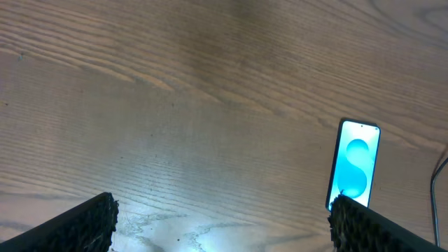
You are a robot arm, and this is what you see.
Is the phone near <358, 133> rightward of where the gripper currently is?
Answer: Yes
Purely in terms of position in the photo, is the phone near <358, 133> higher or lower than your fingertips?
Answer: Higher
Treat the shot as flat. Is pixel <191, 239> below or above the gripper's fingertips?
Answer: Below
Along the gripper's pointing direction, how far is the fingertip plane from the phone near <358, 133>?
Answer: 272 millimeters
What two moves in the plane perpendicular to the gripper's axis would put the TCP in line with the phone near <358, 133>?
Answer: 228 millimeters right; 109 millimeters down
